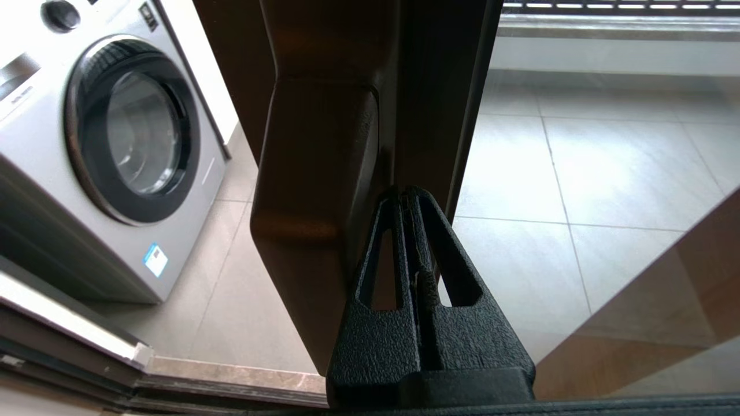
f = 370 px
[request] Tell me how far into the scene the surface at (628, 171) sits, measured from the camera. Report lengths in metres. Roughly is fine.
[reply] Looks like 1.5 m.
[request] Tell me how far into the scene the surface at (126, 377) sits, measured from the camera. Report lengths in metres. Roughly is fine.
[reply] Looks like 1.0 m.
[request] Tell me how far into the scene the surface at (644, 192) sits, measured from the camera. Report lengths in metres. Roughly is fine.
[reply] Looks like 1.4 m.
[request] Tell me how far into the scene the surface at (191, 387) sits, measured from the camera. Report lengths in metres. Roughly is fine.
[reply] Looks like 1.0 m.
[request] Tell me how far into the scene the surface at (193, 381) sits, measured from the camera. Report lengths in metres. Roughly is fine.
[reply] Looks like 1.1 m.
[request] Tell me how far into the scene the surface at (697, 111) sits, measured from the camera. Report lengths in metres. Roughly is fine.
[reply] Looks like 1.6 m.
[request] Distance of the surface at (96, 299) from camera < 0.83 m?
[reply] No.
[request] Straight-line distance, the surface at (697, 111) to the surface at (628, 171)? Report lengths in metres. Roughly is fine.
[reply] I get 0.5 m.
